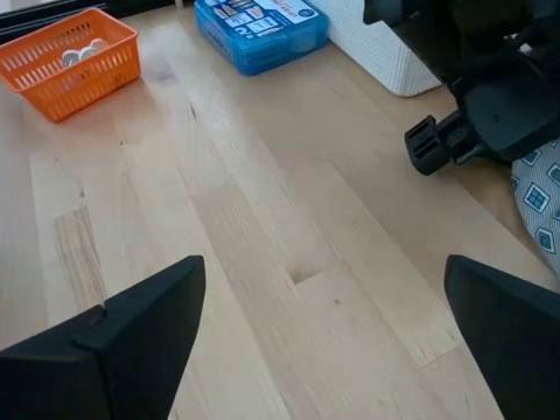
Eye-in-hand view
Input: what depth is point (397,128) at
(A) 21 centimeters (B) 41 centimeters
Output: (B)
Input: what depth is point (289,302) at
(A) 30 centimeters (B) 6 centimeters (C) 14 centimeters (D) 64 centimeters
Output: (A)
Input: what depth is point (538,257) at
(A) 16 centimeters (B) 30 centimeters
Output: (B)
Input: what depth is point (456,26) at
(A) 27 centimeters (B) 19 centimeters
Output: (A)
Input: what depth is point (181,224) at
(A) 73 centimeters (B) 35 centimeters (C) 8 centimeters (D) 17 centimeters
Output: (B)
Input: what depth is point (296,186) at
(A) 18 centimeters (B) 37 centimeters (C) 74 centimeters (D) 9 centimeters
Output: (B)
